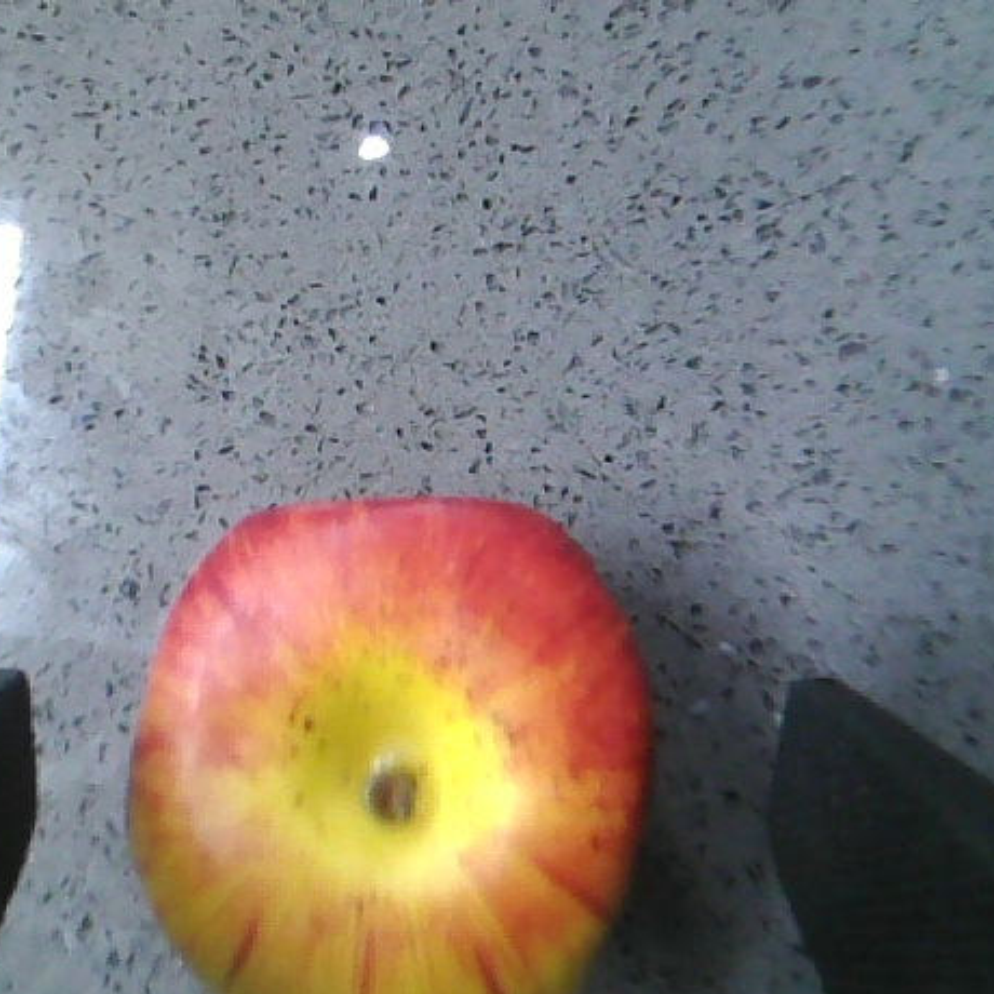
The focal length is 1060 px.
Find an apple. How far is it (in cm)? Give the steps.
Position in the image: (396, 740)
Opposite edges: (132, 767), (649, 767)
Size in pixels = 649 - 132 = 517 px
True size ≈ 6.6 cm
Distance from the camera = focal length × true size / size in pixels = 1060 × 6.6 / 517 = 13.5 cm
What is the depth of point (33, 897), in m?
0.19
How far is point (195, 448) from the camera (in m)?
0.20
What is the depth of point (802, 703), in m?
0.11
